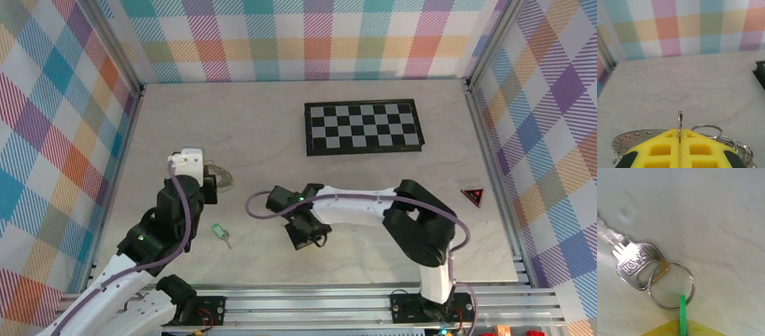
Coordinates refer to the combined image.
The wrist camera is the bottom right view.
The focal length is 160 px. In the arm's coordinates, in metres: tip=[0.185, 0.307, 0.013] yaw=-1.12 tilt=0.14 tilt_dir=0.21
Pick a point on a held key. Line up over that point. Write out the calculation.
Held key: pixel (634, 265)
Going straight down, the gripper lands at: (682, 326)
Error right in the image ≈ -0.024 m
Error up in the image ≈ 0.038 m
Image right, in the arm's axes = (cos(yaw), sin(yaw)) = (cos(-1.12), sin(-1.12)) = (0.436, -0.900)
Image up, in the arm's axes = (-sin(yaw), cos(yaw)) = (0.900, 0.436)
Move = error right · image right + error up · image up = -0.024 · (0.436, -0.900) + 0.038 · (0.900, 0.436) = (0.024, 0.038) m
New position = tip + move = (0.185, 0.307) + (0.024, 0.038) = (0.209, 0.345) m
Length of the move = √(0.024² + 0.038²) = 0.045 m
Lined up before the move (within 0.02 m)? 0.045 ≥ 0.02, so no
